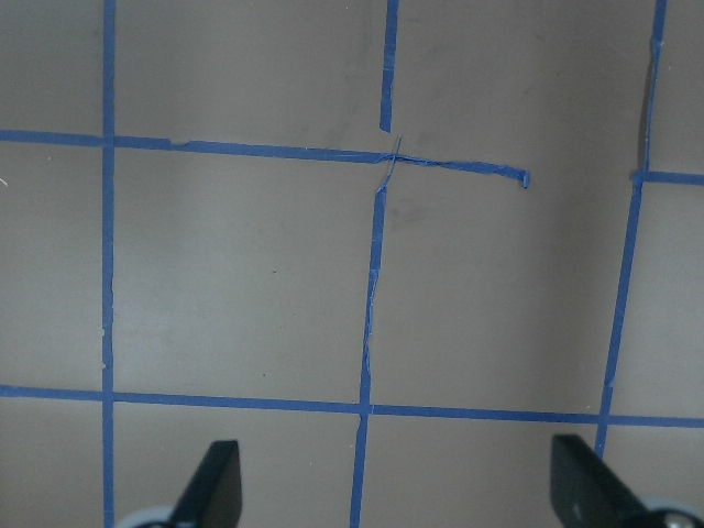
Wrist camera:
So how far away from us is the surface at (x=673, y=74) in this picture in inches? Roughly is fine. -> 18 inches
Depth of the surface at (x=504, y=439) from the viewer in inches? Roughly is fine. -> 20 inches
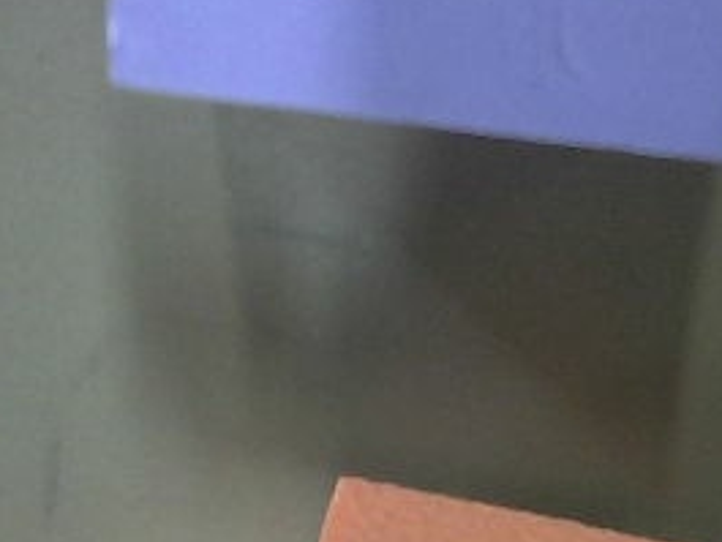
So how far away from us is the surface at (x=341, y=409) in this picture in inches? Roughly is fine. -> 7 inches
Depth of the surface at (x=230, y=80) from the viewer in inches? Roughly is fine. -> 5 inches
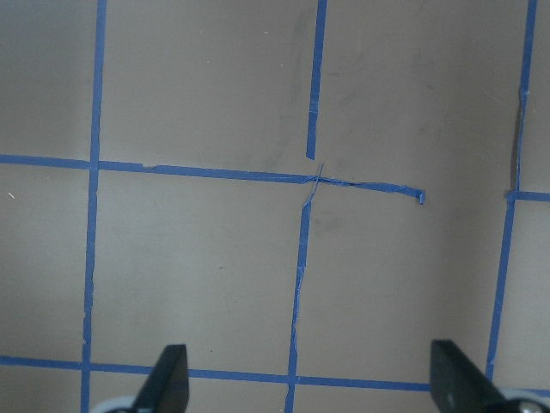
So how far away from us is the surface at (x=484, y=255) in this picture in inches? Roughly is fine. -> 18 inches
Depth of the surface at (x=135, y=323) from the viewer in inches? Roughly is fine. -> 18 inches
